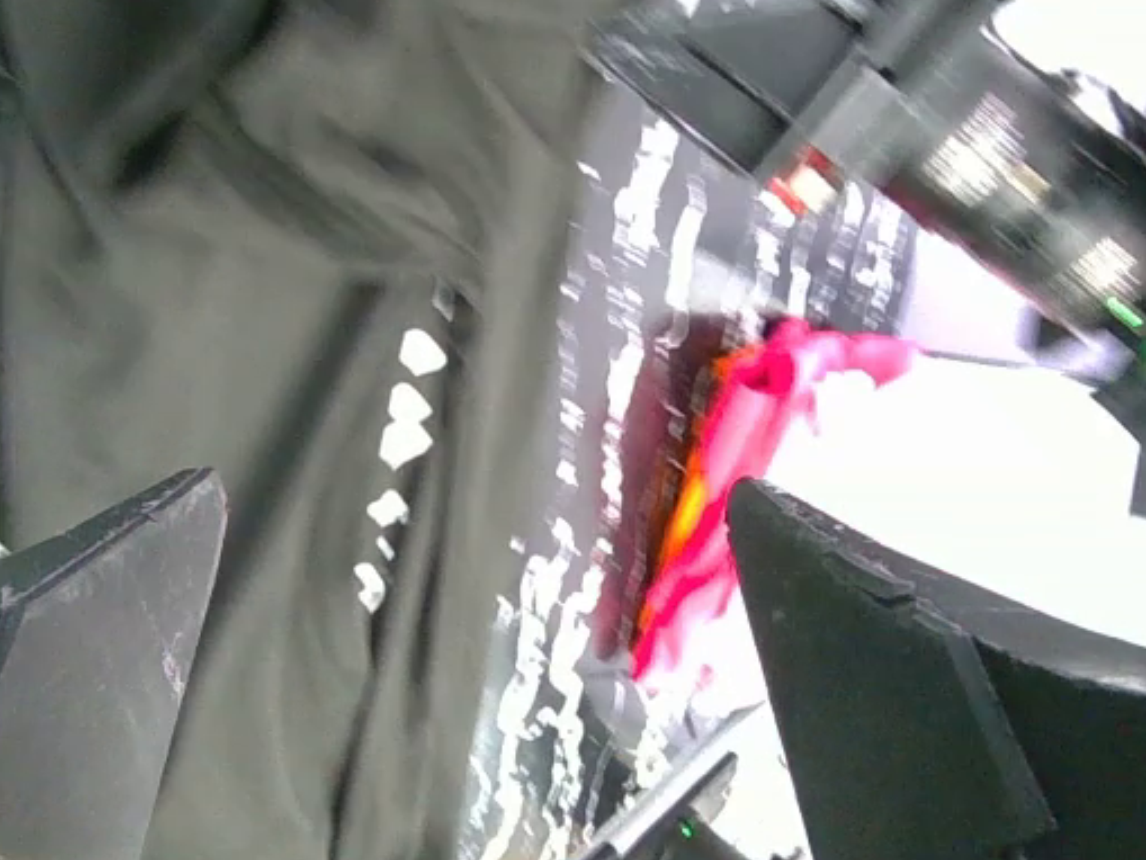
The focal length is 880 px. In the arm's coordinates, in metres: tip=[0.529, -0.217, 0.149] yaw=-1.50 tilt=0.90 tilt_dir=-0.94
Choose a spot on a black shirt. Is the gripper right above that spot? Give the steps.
Black shirt: at (260, 156)
Spot straight below the gripper: (125, 295)
Gap right in the image ≈ 0.036 m
Gap up in the image ≈ 0.033 m
Image right, in the arm's axes = (cos(yaw), sin(yaw)) = (cos(-1.50), sin(-1.50)) = (0.071, -0.997)
Image up, in the arm's axes = (-sin(yaw), cos(yaw)) = (0.997, 0.071)
Move = gap right × image right + gap up × image up = 0.036 × (0.071, -0.997) + 0.033 × (0.997, 0.071) = (0.035, -0.034) m
New position = tip + move = (0.529, -0.217) + (0.035, -0.034) = (0.564, -0.251) m
Length of the move = √(0.035² + (-0.034)²) = 0.049 m
Lined up (within 0.02 m)? 0.049 ≥ 0.02, so no
